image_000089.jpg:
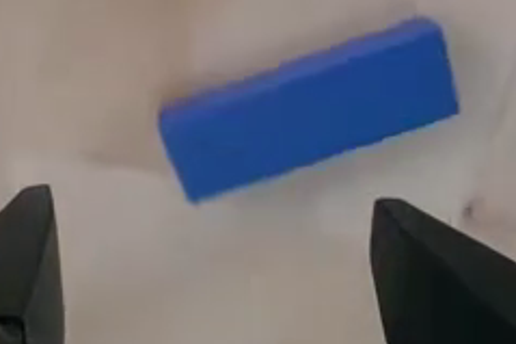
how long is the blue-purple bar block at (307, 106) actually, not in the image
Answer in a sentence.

Along its longest axis, the blue-purple bar block at (307, 106) measures 7.7 cm.

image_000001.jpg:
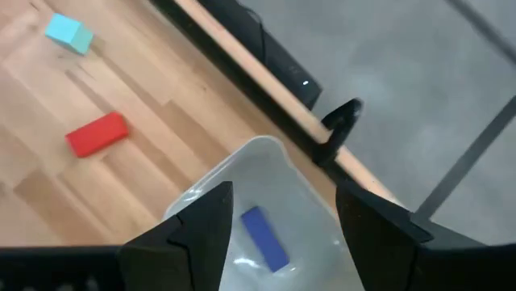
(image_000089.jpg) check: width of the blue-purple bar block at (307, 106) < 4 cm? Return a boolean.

true

